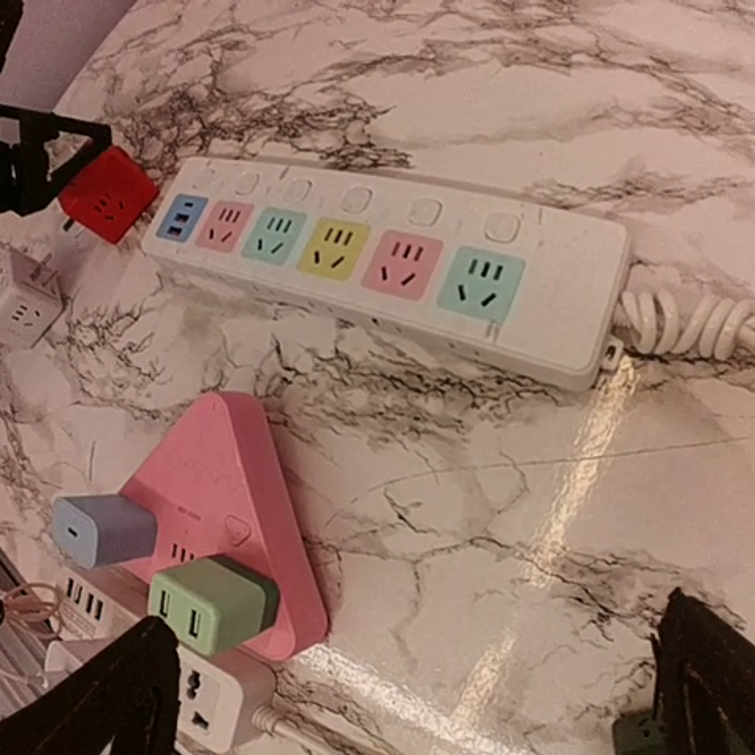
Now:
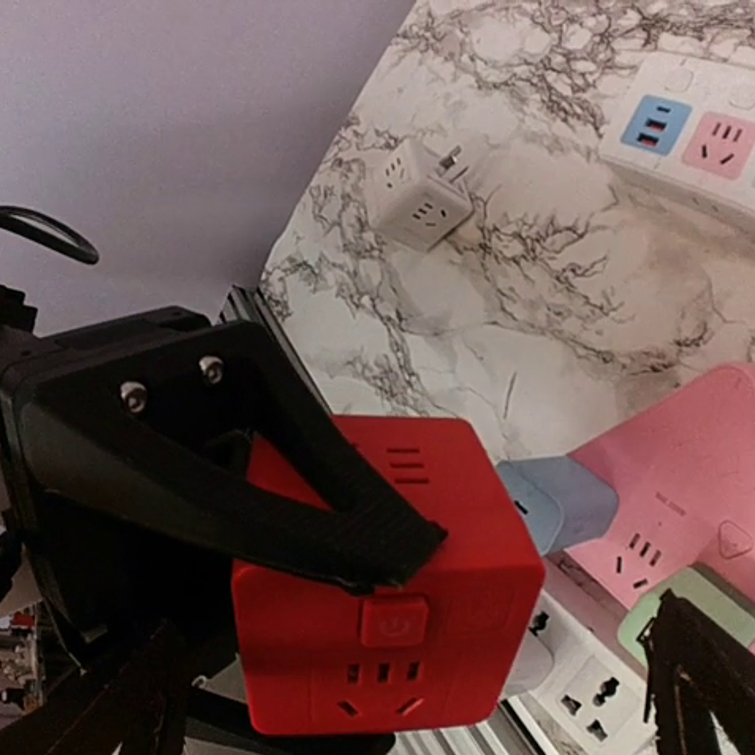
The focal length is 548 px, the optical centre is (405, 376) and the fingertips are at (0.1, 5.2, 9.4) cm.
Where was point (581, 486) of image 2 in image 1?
[121, 511]
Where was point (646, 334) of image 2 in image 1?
[181, 390]
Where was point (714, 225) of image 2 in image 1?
[228, 291]
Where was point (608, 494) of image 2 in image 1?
[146, 516]
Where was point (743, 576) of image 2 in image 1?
[252, 558]
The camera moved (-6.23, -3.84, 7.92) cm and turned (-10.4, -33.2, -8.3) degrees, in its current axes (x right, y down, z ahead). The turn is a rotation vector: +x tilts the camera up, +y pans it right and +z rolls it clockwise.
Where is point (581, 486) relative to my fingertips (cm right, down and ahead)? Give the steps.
Match in image 1: (121, 511)
Lens distortion: too large to triangulate
Estimated depth ~ 21.8 cm
Right of the camera ~ 7.4 cm
Down from the camera ~ 4.6 cm
From the fingertips = (right, down, depth) - fingertips = (7.4, 4.6, 21.8) - (0.1, 5.2, 9.4) = (7.3, -0.6, 12.4) cm
Between the fingers? no
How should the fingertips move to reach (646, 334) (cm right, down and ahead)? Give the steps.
Match in image 1: (181, 390)
Lens distortion: too large to triangulate
Estimated depth ~ 26.7 cm
Right of the camera ~ 12.6 cm
Down from the camera ~ -2.2 cm
From the fingertips = (right, down, depth) - fingertips = (12.6, -2.2, 26.7) - (0.1, 5.2, 9.4) = (12.5, -7.4, 17.3) cm
Between the fingers? no
